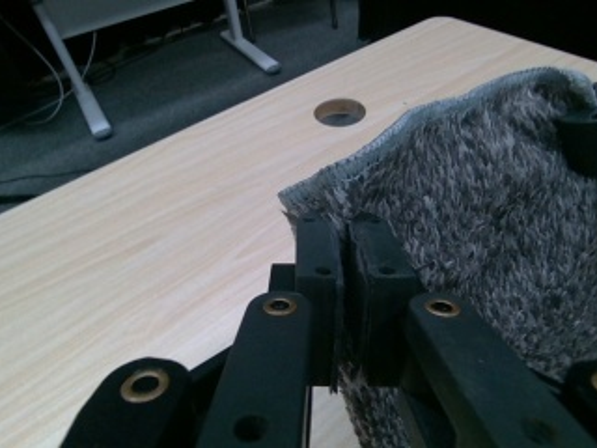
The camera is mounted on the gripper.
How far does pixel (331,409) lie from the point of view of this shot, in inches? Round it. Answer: 8in
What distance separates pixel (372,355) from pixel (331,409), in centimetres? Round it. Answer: 15cm
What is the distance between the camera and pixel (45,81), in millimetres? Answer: 1687mm
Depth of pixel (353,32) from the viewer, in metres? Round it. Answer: 1.95m
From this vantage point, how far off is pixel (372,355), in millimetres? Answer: 76mm
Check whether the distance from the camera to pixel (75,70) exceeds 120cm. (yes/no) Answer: yes
